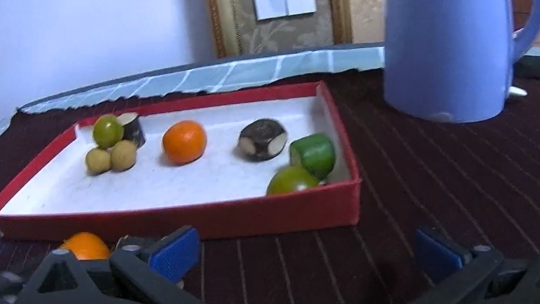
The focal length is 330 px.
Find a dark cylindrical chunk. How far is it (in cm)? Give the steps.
Pixel: (264, 137)
Opposite edges: (242, 151), (283, 128)
Apparent size = √((283 − 242)² + (151 − 128)²) = 47 px
Real size ≈ 4.0 cm
Depth = focal length × real size / apparent size = 330 × 4.0 / 47 = 28.1 cm
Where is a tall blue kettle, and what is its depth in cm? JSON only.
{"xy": [453, 48], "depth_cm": 28.0}
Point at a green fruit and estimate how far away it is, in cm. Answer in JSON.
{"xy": [107, 131], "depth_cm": 27.5}
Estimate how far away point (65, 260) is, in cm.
6.7
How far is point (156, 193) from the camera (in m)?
0.248
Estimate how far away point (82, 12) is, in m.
0.778
